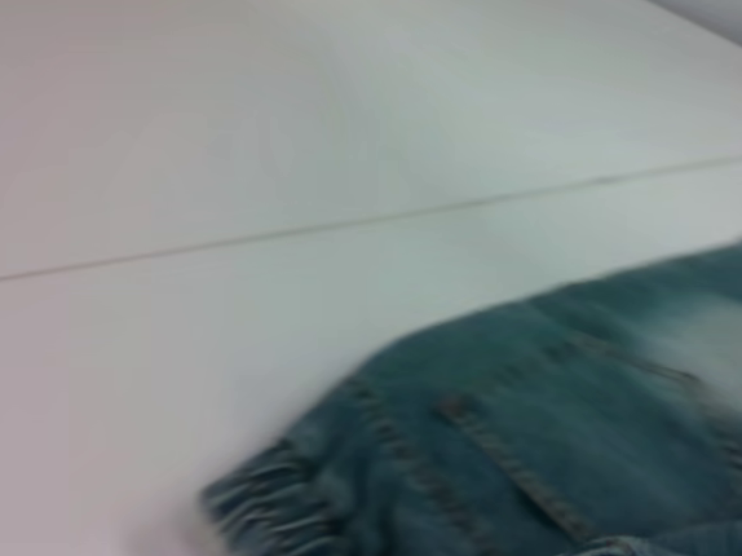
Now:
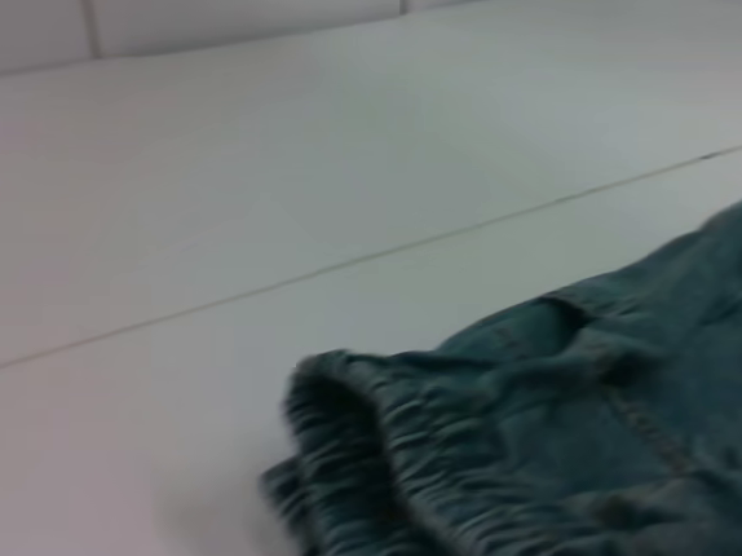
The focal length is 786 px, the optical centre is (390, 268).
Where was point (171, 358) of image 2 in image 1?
[55, 313]
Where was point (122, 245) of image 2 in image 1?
[8, 172]
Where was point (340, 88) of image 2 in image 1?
[252, 24]
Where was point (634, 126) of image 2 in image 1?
[527, 126]
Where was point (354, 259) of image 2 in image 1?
[250, 229]
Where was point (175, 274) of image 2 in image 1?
[64, 217]
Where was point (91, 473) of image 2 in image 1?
out of view
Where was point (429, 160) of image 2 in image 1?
[333, 129]
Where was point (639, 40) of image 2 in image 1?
[546, 30]
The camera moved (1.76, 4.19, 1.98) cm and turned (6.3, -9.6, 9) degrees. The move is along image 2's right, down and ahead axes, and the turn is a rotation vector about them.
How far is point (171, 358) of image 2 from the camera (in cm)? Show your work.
Match in image 1: (55, 313)
Lens distortion: small
With the camera's turn undone = (55, 313) rotated by (-6.3, 9.6, -9) degrees = (214, 436)
Shift in y = 436 - 358 = 78 px
Pixels from centre = 436 - 268 = 168 px
Depth = (focal length * move down - pixels from centre * move ahead) / shift = (786 * 4.19 - 168 * 1.98) / 78 = (3293.34 - 332.64) / 78 = 2960.7 / 78 = 38.0 cm
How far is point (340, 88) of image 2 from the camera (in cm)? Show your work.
Match in image 1: (252, 24)
Lens distortion: small
With the camera's turn undone = (252, 24) rotated by (-6.3, 9.6, -9) degrees = (358, 133)
Shift in y = 133 - 88 = 45 px
Pixels from centre = 133 - 268 = -135 px
Depth = (focal length * move down - pixels from centre * move ahead) / shift = (786 * 4.19 - (-135) * 1.98) / 45 = (3293.34 - (-267.3)) / 45 = 3560.64 / 45 = 79.1 cm
